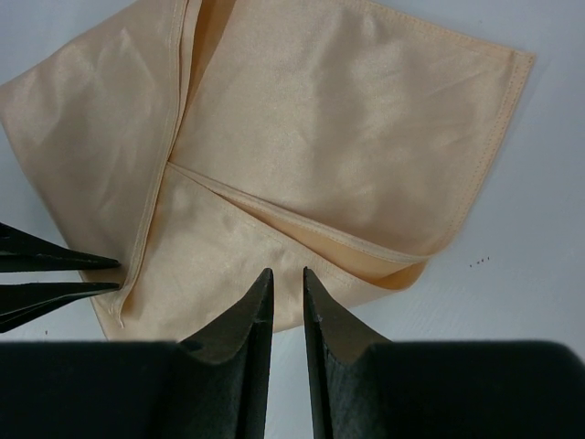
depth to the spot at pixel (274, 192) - 251 millimeters
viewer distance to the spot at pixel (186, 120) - 253 millimeters
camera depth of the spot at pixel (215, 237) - 261 millimeters
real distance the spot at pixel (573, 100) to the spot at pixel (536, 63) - 32 millimeters
